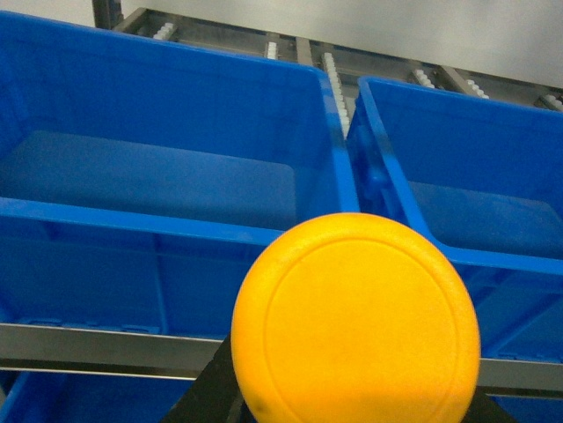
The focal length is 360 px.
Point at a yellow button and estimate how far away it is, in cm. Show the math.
Location: (355, 322)
Endpoints: (232, 317), (476, 317)
Size in pixels = 476 - 232 = 244 px
Real size ≈ 4.4 cm
Distance = focal length · real size / size in pixels = 360 · 4.4 / 244 = 6.5 cm
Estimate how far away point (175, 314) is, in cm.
31.3
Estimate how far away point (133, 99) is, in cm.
49.6
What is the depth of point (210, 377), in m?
0.07
